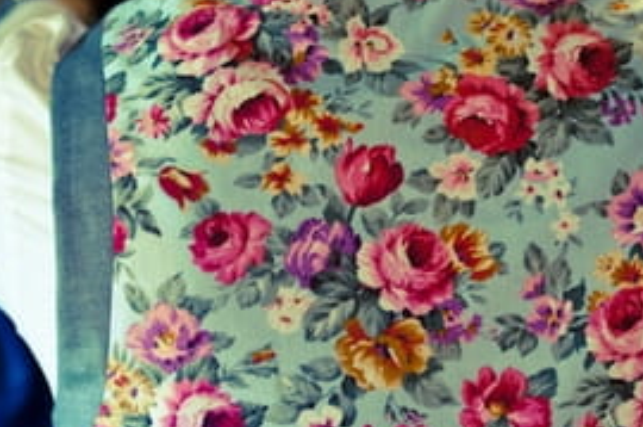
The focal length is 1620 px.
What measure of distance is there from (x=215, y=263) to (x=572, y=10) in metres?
0.30

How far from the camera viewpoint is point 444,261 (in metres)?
1.05

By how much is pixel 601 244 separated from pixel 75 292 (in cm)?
35

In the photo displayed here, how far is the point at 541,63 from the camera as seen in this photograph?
3.54 feet

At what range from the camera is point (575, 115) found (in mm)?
1075

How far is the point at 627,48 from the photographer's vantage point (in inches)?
43.1

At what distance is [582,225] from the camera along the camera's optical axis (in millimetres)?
1063

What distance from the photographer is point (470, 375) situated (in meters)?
1.05

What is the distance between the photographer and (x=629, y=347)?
3.49 ft

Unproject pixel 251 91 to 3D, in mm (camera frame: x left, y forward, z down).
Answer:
(46, 1053, -79)

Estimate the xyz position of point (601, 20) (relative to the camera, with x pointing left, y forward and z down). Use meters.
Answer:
(-0.19, 1.10, -0.13)

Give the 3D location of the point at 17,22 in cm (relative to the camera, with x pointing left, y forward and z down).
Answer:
(23, 124, -15)

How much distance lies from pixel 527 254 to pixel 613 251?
0.06 meters

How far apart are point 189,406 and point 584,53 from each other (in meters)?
0.35

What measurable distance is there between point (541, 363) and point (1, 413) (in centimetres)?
57

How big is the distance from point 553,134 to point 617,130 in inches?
1.7

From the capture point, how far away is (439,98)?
41.9 inches

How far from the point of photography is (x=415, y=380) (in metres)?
1.04
